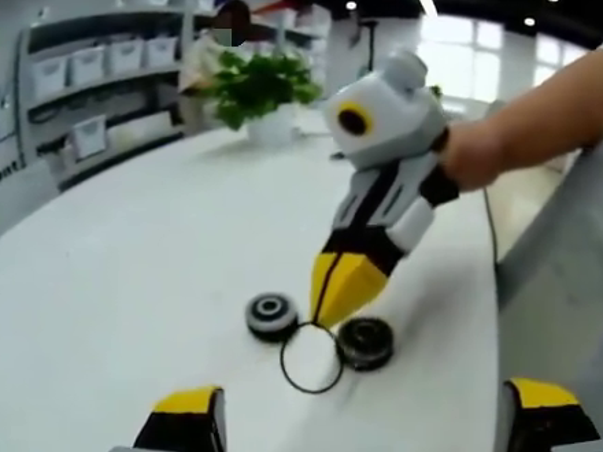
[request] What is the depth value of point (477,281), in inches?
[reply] Roughly 10.1 inches from the viewpoint.
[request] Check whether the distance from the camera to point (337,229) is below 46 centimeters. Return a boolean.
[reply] true
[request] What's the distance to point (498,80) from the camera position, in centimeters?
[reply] Looks like 347.4 centimeters.
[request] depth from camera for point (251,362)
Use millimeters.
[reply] 199 millimeters.
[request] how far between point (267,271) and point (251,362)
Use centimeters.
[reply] They're about 11.4 centimeters apart.
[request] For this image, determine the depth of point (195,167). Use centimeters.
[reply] The depth is 72.3 centimeters.
